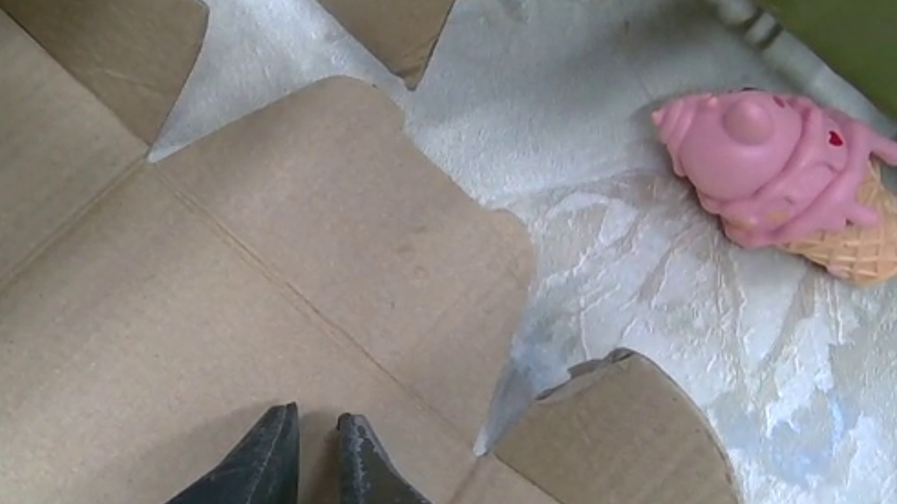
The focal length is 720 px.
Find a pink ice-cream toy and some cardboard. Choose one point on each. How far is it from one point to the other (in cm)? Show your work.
Pink ice-cream toy: at (780, 165), depth ≈ 16.4 cm
Cardboard: at (26, 325), depth ≈ 14.3 cm
Gap across the image ≈ 17.0 cm
Depth gap = 16.4 − 14.3 = 2.1 cm
Total distance = √(gap across the image² + depth gap²) = √(17.0² + 2.1²) = 17.1 cm
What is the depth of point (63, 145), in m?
0.15
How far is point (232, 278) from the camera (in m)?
0.16
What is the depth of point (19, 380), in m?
0.14
